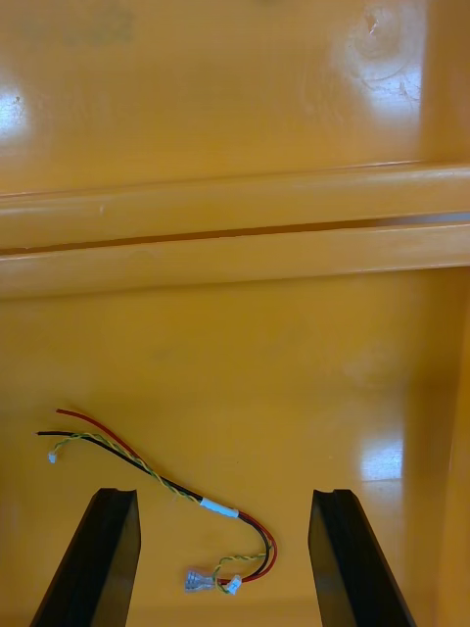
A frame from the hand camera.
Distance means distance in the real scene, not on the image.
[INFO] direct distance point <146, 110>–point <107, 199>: 7.5 cm
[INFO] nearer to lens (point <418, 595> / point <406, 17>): point <406, 17>
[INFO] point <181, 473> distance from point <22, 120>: 20.2 cm
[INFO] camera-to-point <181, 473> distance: 22.7 cm
